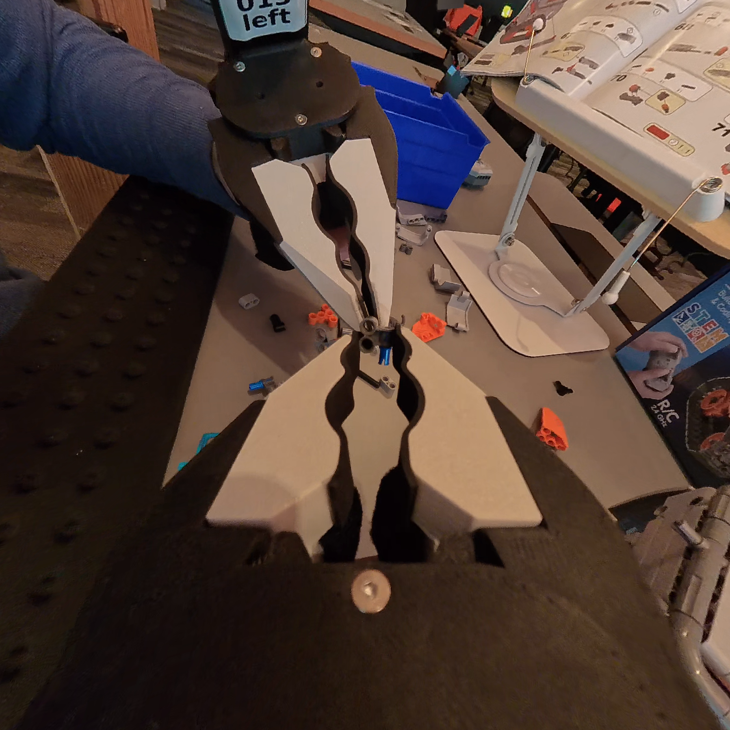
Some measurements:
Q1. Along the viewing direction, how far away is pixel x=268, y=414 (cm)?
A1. About 8.8 centimetres.

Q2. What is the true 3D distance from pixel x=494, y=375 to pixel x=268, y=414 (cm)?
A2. 26.6 centimetres or so.

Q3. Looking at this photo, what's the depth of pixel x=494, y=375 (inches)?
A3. Around 12.1 inches.

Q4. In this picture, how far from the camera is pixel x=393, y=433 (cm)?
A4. About 24.4 centimetres from the camera.

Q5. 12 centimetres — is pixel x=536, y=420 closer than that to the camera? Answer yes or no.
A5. no

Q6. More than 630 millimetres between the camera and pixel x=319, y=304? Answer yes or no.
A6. no

